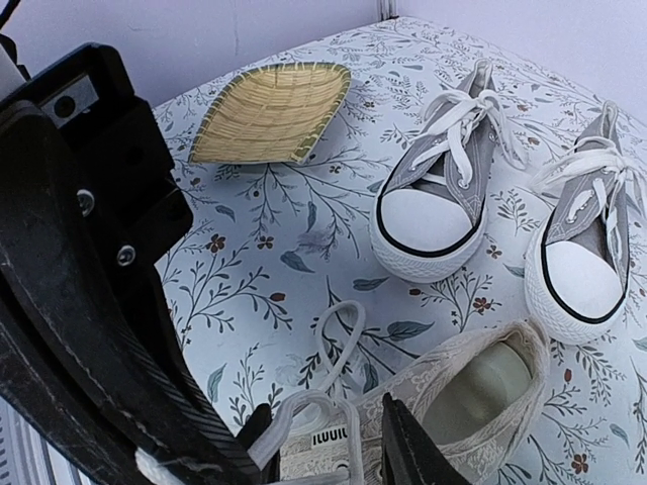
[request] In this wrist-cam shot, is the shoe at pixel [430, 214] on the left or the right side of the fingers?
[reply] Right, that's it.
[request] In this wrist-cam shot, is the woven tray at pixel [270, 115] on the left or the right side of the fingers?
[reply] Left, that's it.
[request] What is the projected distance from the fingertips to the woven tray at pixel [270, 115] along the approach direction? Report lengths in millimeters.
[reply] About 365 mm along the axis.
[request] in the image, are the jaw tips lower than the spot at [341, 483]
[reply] No.
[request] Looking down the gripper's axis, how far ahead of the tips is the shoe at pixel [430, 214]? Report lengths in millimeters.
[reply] 149 mm from the fingertips.
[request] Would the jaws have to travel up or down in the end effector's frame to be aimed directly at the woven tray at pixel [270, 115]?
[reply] Go up.
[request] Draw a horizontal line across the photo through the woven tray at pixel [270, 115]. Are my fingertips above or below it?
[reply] The fingertips appear below the woven tray at pixel [270, 115] in the photo.
